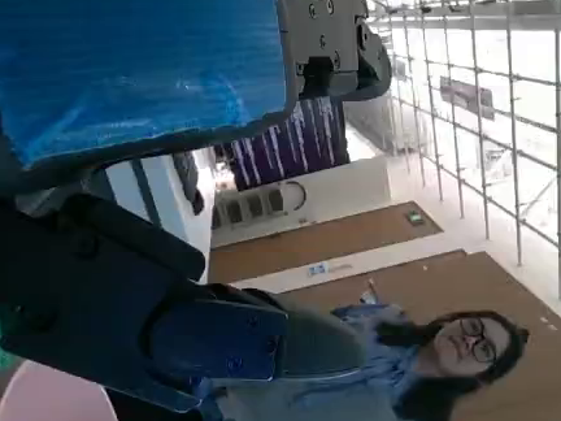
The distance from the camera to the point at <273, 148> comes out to 1.42 metres.
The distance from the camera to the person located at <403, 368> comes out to 1.19 metres.
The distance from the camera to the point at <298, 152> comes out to 1.43 metres.
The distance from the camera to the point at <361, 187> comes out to 4.96 metres.
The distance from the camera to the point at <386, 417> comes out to 1.15 metres.
